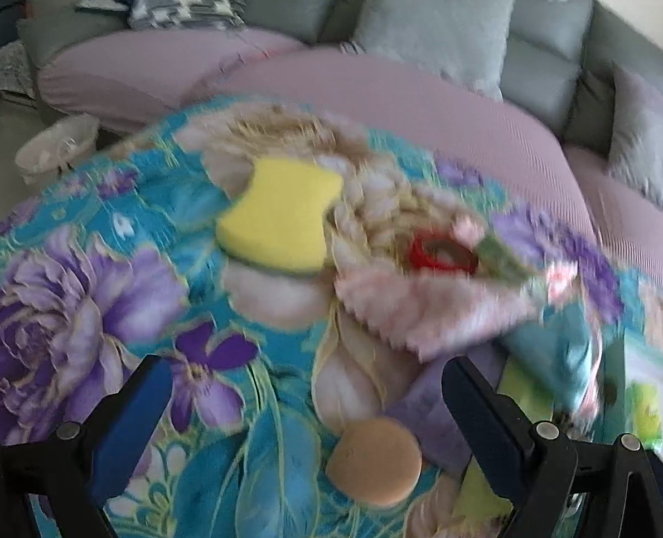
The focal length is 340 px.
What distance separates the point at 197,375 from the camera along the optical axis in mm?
180

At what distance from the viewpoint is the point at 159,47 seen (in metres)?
0.654

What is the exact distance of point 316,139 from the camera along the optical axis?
1.220ft

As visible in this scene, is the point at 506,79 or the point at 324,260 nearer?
the point at 324,260

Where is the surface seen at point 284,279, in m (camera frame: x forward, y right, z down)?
(0.238, -0.033, 0.007)

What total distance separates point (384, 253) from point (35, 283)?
0.275 m

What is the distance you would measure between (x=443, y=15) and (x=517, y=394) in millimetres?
873

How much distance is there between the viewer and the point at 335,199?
0.902 feet

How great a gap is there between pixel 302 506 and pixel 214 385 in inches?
3.32

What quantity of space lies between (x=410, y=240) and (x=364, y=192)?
67 mm

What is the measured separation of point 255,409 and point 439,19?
2.976 feet

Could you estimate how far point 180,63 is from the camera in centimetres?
60.4

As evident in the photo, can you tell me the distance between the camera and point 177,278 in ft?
0.737

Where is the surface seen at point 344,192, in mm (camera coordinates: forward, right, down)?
(311, 12, -70)

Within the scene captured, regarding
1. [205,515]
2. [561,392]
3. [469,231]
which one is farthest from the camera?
[469,231]

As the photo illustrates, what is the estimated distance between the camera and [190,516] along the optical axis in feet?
0.425

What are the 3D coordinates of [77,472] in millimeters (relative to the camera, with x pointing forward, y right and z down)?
(46, -51, 42)

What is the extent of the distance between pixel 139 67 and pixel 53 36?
1.975 ft

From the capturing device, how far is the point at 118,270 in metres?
0.214

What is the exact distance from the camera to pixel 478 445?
83 mm

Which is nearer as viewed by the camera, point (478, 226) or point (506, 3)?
point (478, 226)

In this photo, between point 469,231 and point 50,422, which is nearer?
point 50,422

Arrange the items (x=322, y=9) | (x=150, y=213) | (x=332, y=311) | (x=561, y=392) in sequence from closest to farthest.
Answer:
(x=561, y=392) → (x=332, y=311) → (x=150, y=213) → (x=322, y=9)
